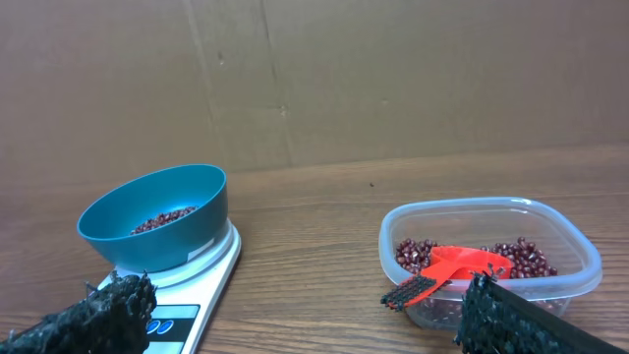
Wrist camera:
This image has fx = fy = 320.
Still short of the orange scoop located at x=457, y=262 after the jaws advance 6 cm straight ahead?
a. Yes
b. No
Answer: a
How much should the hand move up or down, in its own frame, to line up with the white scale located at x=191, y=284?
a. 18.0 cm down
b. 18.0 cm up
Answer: a
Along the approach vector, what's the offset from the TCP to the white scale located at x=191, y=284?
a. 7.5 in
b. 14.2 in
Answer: a
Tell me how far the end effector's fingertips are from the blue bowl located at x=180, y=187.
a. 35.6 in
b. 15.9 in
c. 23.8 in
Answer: b
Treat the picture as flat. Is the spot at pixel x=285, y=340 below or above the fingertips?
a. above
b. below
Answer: b
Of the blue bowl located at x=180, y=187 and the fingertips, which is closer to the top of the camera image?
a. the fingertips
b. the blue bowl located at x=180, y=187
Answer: b
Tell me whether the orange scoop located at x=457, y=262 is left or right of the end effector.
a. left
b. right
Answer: b
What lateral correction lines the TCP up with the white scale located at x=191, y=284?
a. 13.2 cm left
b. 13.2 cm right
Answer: a
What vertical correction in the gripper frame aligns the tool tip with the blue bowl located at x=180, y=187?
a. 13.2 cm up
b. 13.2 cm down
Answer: b
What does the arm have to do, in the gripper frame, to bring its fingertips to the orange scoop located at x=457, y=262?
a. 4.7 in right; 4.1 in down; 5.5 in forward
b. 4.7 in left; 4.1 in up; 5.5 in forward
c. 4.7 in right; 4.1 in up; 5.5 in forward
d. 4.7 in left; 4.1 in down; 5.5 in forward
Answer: a
